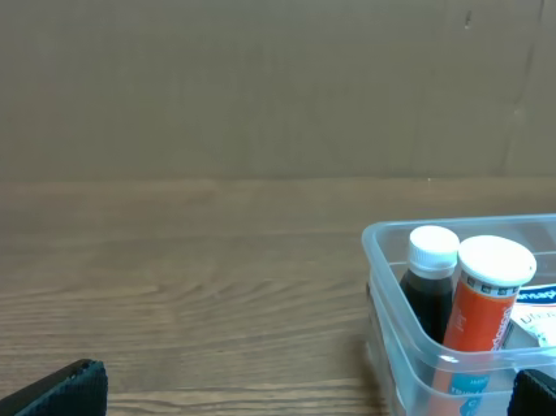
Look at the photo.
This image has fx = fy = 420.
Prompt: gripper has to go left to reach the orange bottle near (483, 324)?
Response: no

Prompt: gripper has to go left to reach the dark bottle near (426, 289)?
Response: no

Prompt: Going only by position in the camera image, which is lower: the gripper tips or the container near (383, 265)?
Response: the gripper tips

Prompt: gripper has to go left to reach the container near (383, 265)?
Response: no

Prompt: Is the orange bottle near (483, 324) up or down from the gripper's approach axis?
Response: down

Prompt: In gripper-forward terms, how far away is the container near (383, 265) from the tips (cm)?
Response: 15.1 cm

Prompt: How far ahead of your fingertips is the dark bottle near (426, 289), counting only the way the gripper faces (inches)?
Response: 5.6 in

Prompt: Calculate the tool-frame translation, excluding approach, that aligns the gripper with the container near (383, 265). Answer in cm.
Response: right by 4.6 cm / down by 5.7 cm

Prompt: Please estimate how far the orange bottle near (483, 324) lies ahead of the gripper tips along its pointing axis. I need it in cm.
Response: 8.9 cm

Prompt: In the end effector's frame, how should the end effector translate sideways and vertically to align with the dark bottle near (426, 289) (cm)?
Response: right by 7.2 cm / down by 6.9 cm

